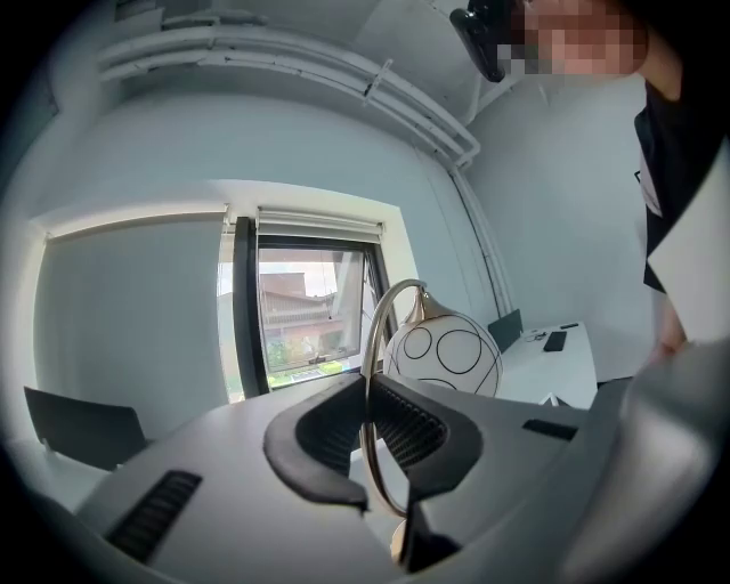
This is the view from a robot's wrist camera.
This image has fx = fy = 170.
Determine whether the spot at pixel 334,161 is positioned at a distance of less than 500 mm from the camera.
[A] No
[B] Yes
A
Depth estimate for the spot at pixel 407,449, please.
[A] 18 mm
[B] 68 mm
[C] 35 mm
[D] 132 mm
B
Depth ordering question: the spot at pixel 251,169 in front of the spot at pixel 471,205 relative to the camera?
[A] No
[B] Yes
B
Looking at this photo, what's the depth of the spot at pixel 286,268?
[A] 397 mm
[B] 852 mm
B
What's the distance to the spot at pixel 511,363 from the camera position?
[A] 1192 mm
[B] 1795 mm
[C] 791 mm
C
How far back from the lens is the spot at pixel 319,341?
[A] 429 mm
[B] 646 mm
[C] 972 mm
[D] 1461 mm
C
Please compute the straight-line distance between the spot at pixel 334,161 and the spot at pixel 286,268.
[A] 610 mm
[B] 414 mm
A
